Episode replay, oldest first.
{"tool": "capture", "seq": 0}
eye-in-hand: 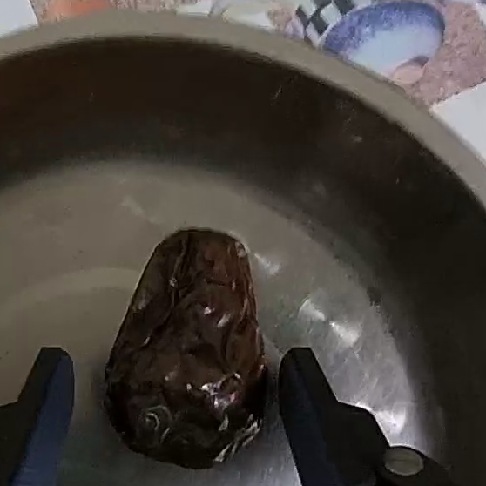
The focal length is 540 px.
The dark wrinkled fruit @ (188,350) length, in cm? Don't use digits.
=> Five centimetres.
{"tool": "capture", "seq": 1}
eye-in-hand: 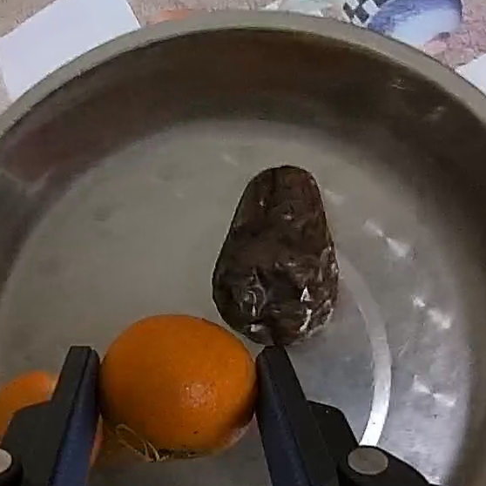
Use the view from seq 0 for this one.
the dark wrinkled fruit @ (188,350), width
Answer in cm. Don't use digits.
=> Three centimetres.
